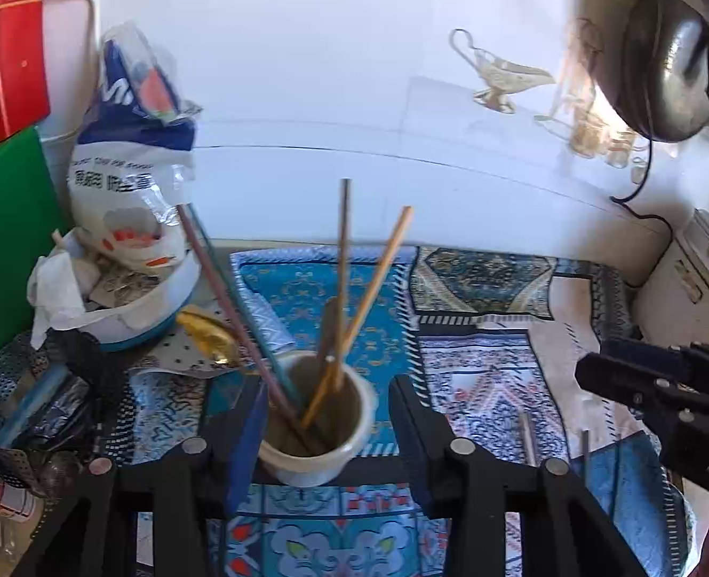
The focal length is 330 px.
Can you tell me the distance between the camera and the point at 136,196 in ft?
0.741

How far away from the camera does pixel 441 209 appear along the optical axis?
0.393m

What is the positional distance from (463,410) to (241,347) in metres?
0.241

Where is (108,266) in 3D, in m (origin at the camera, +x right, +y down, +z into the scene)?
(-0.277, -0.028, 0.294)

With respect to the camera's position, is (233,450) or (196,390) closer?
(233,450)

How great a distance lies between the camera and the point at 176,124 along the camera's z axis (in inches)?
7.89

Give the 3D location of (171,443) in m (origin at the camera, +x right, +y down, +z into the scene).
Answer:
(-0.171, 0.146, 0.249)

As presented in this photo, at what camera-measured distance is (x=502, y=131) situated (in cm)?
31.9

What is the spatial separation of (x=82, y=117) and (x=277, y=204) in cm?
28.3

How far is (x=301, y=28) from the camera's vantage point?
0.777ft

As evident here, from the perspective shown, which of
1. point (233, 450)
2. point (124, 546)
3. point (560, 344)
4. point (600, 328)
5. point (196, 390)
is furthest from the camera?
point (600, 328)

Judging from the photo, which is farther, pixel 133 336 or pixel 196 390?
pixel 196 390

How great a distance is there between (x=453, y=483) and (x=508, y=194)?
1.287 feet

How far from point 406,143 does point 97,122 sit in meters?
0.304

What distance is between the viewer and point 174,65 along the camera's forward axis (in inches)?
9.53

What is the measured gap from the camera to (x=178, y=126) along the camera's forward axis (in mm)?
203

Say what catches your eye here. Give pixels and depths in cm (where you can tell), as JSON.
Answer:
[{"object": "white cup", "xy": [315, 453]}, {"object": "light wooden chopstick", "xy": [381, 271], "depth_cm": 22.7}, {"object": "gold spoon", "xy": [205, 327], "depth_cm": 19.6}, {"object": "reddish-brown chopstick", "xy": [216, 287], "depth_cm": 20.2}, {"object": "dark brown chopstick", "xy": [343, 256]}]

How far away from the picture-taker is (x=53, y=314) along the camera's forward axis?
19.6 cm
